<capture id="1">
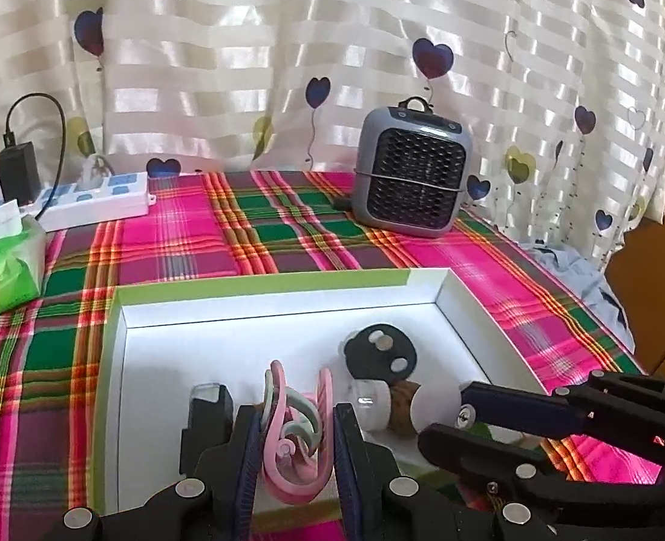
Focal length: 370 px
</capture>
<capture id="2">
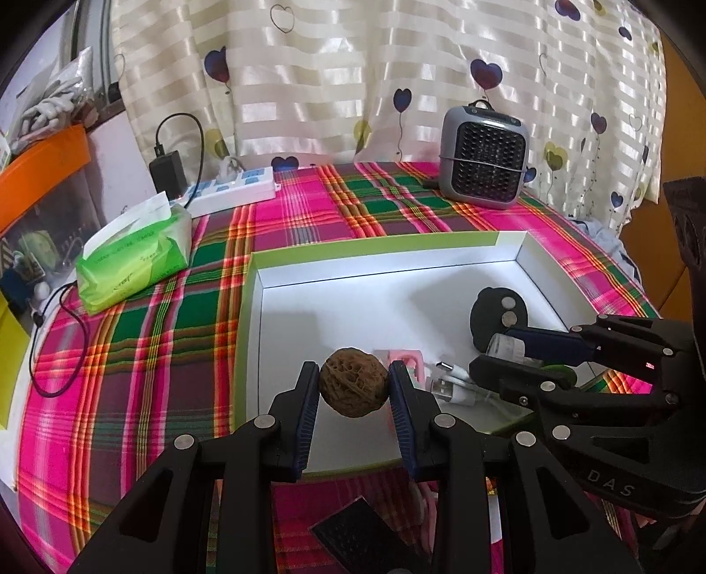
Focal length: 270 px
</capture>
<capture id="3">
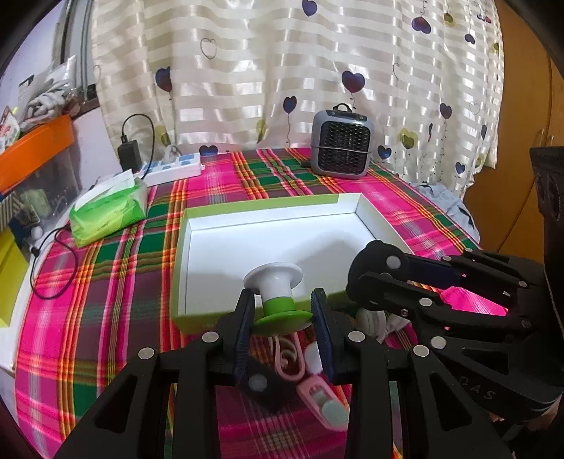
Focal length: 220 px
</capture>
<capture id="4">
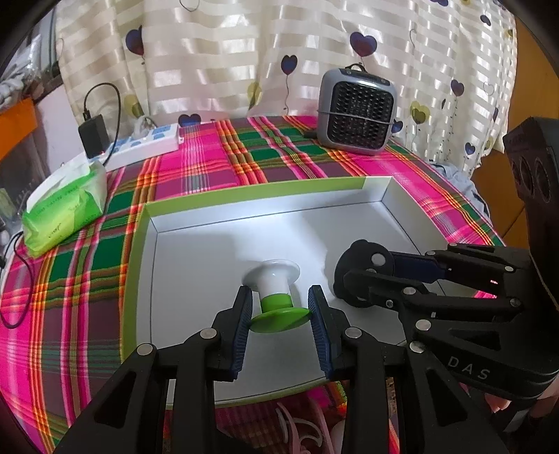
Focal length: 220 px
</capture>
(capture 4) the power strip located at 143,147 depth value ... 26.2cm
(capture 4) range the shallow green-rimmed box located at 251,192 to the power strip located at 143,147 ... 23.0cm
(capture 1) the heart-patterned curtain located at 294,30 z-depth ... 38.7cm
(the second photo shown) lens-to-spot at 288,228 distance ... 27.3cm
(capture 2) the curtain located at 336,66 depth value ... 30.0cm
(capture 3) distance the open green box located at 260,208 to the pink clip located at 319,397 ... 21.8cm
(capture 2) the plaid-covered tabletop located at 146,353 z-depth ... 16.0cm
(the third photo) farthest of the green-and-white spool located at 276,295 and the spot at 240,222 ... The spot at 240,222
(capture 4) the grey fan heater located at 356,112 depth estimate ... 25.9cm
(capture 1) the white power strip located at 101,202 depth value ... 32.8cm
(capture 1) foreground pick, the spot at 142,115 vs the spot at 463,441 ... The spot at 463,441
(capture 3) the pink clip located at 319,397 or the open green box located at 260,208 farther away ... The open green box
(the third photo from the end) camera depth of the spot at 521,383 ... 10.3cm
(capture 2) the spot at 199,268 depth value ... 23.0cm
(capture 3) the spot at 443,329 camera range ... 7.2cm
